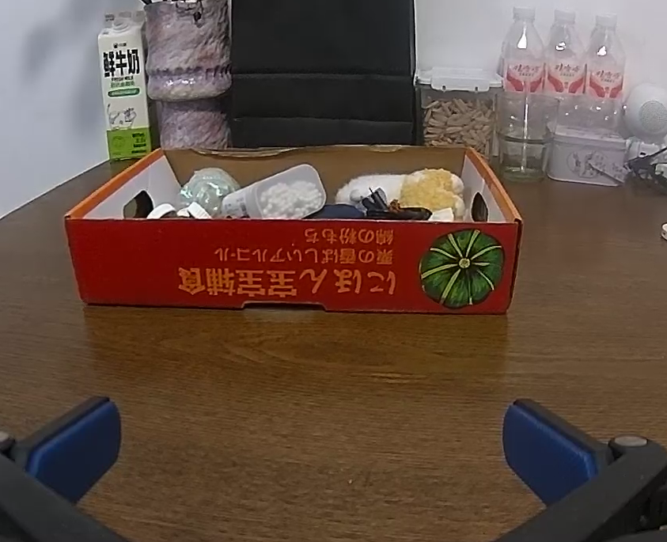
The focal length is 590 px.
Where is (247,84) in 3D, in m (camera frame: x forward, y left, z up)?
(0.802, 0.121, 0.265)

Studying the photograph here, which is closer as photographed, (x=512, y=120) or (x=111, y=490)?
(x=111, y=490)

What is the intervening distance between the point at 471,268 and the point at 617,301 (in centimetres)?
13.8

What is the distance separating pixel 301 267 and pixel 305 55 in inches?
18.37

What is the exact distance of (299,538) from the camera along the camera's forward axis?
24.1cm

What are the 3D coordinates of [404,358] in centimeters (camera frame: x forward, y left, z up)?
(37.4, -4.6, -5.6)

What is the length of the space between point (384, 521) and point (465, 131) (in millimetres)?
624

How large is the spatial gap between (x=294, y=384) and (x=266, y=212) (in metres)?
0.18

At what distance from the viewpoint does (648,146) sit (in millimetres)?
776

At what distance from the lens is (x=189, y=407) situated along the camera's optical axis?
328 millimetres

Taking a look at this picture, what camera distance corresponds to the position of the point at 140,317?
42.3 centimetres

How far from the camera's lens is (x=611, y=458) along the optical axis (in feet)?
0.29

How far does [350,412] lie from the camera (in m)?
0.32

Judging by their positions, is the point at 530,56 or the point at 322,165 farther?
the point at 530,56

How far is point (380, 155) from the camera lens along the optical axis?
0.60m

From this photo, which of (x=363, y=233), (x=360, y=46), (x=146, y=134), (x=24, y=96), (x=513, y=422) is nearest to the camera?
(x=513, y=422)

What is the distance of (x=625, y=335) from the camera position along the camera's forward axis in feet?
1.27

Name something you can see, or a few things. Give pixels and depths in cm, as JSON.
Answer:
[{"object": "snack jar", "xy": [456, 115], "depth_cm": 76.5}, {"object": "red cardboard box", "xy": [297, 274], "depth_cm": 41.2}, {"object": "brown wooden table", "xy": [312, 372], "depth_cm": 36.0}]
